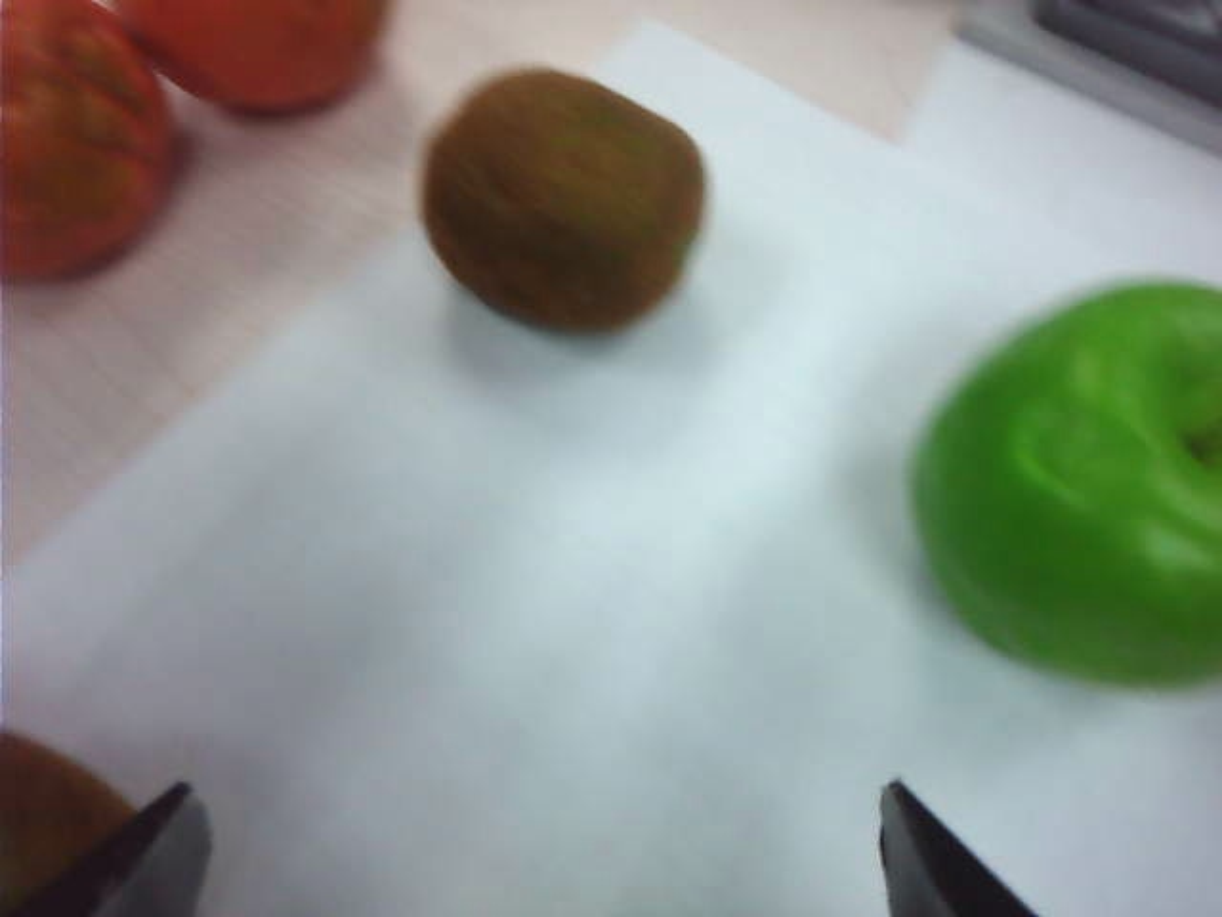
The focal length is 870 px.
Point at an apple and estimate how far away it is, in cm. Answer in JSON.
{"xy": [1089, 478], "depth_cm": 14.2}
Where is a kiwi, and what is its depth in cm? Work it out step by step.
Pixel: (566, 197)
Edge pixels: (427, 150), (688, 254)
Span in pixels = sqrt((688 - 427)^2 + (254 - 150)^2) = 281 px
Physical span ≈ 6.6 cm
Depth = focal length * physical span / span in pixels = 870 * 6.6 / 281 = 20.4 cm
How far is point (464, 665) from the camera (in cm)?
19.3
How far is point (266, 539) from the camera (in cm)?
20.5
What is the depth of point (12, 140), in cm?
18.6
